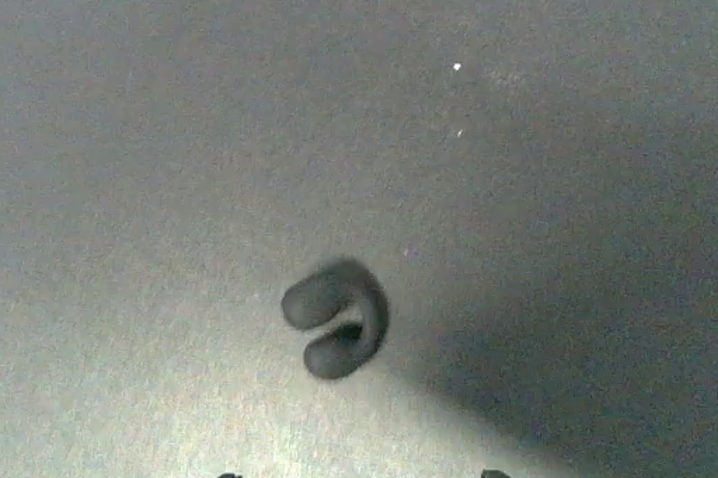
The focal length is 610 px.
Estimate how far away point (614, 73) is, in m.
0.15
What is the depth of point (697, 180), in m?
0.14
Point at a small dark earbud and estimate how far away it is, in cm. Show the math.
Pixel: (341, 286)
Edge pixels: (316, 272), (362, 364)
Apparent size = sqrt((362 - 316)^2 + (364 - 272)^2) = 103 px
True size: about 2.7 cm
Distance = focal length * true size / apparent size = 610 * 2.7 / 103 = 16.0 cm
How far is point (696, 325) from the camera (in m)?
0.14
